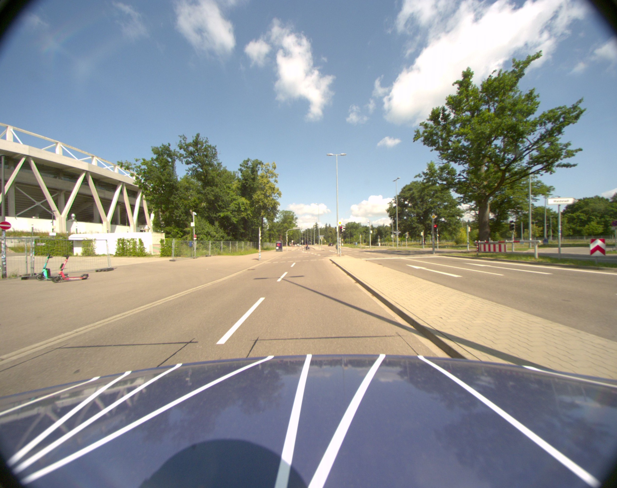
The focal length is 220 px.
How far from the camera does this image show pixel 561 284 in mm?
7262

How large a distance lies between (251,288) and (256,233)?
2121 inches

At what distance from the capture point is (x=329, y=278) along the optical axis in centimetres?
1050

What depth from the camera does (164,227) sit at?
133 ft

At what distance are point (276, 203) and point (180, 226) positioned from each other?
20.3 metres

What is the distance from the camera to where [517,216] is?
36594 millimetres

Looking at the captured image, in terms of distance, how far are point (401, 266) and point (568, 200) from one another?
29.1 ft

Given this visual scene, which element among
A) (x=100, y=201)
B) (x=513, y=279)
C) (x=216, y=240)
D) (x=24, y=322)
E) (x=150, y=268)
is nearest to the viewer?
(x=24, y=322)

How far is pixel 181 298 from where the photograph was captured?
7391 mm

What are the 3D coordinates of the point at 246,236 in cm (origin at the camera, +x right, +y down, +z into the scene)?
(-1492, -227, 5143)

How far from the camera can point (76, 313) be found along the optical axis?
5713mm

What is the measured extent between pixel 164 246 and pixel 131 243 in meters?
4.43

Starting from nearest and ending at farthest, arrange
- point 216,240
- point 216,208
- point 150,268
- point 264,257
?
point 150,268 < point 264,257 < point 216,240 < point 216,208

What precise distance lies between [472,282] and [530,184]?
32.5m

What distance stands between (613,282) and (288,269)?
1364 centimetres

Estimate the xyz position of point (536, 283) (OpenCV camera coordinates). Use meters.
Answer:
(7.95, 1.28, 7.59)

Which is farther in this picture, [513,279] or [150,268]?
[150,268]

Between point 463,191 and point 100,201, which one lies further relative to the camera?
point 100,201

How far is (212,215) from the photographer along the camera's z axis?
114 ft

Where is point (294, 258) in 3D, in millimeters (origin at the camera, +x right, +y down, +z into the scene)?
(-1774, 1377, 24510)

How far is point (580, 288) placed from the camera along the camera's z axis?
662cm

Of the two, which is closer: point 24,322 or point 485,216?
point 24,322

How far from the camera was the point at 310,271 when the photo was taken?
13573 millimetres
